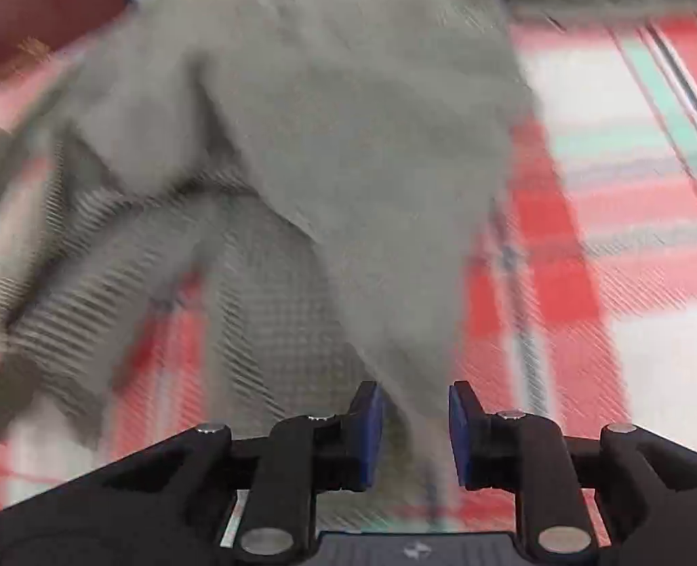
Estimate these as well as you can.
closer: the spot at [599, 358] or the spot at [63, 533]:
spot at [63, 533]
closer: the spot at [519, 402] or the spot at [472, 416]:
spot at [472, 416]
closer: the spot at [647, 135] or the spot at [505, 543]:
spot at [505, 543]
